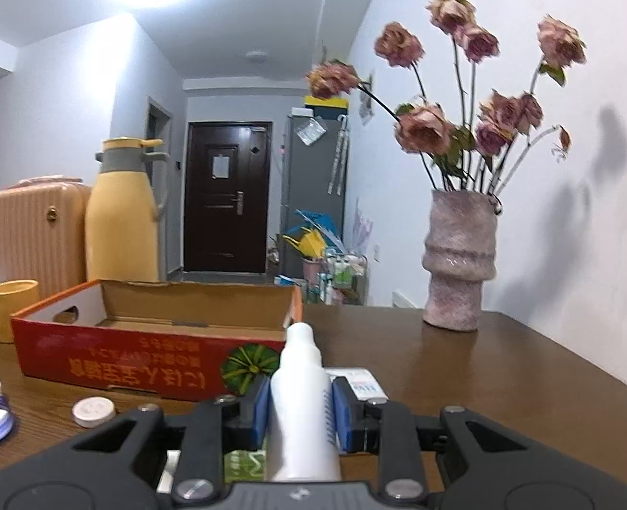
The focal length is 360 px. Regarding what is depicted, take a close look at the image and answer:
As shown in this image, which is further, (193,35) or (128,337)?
(193,35)

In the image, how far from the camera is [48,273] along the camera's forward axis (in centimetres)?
52.9

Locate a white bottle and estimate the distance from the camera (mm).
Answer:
[301, 405], 113 mm

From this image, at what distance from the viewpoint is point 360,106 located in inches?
96.96

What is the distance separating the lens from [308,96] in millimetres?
3259

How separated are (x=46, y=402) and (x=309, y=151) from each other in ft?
10.060

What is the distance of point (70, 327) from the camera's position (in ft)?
0.955

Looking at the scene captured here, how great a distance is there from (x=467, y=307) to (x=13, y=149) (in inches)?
146.96

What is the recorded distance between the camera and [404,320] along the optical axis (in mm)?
639

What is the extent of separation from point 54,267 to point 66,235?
0.066 meters

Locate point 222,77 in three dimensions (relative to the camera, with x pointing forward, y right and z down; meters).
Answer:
(4.328, -1.198, -2.455)

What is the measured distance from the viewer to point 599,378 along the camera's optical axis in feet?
1.258

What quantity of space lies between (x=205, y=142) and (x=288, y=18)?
2.356 m

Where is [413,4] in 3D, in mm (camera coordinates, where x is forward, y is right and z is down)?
(1365, 482, -1227)

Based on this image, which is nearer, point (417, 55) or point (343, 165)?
point (417, 55)

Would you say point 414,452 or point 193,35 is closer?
point 414,452

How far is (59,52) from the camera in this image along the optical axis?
2304 mm

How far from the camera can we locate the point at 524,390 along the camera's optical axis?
0.361m
